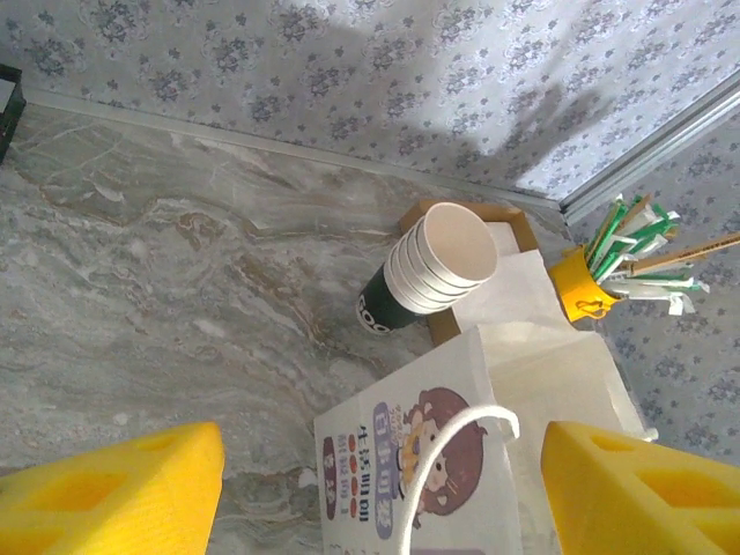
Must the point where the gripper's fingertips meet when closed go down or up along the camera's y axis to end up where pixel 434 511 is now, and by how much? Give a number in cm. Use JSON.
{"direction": "down", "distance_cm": 10.3}

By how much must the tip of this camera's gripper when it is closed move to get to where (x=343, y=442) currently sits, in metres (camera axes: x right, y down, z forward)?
(-0.029, 0.110, 0.307)

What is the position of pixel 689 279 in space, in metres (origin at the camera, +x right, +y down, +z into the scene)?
(0.398, 0.001, 0.568)

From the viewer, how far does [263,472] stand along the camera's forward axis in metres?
0.427

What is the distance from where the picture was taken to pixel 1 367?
0.368 meters

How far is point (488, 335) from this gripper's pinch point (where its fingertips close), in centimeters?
19.7

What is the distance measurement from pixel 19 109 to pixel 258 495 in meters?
0.454

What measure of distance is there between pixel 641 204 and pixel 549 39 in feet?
0.831

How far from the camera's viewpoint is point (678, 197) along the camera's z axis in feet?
2.585

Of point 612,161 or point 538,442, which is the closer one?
point 538,442

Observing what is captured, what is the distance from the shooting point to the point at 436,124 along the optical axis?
68.0 cm

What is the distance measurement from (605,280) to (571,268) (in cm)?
4.9

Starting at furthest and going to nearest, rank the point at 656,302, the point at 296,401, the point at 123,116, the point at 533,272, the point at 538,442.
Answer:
1. the point at 656,302
2. the point at 533,272
3. the point at 123,116
4. the point at 296,401
5. the point at 538,442

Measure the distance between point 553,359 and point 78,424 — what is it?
0.388 metres

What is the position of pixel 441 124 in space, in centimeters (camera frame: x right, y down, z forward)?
(9.9, -23.2, 68.2)

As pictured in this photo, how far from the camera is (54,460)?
36.5 centimetres

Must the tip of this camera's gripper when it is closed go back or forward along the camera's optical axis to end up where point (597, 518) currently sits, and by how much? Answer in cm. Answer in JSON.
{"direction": "back", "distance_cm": 2.1}

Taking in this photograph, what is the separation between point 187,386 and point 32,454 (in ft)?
0.407

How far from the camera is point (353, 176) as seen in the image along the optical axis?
66.6 centimetres

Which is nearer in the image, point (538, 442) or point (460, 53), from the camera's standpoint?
point (538, 442)

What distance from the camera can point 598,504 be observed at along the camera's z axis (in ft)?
0.233

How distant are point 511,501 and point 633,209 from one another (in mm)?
549

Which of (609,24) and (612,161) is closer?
(609,24)

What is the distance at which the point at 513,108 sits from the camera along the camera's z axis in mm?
678

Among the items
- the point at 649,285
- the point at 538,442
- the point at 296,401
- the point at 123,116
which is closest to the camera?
the point at 538,442

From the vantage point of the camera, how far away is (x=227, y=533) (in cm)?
39.0

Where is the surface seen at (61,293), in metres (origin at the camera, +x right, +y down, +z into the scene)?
(-0.289, 0.014, 0.413)
